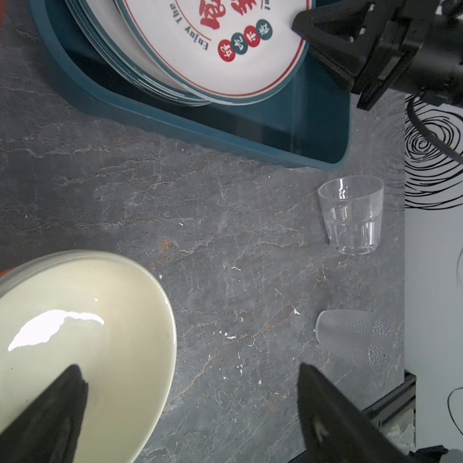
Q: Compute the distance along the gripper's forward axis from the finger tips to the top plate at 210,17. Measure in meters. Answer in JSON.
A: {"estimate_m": 0.230}
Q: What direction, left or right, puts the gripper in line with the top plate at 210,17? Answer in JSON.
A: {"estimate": "right"}
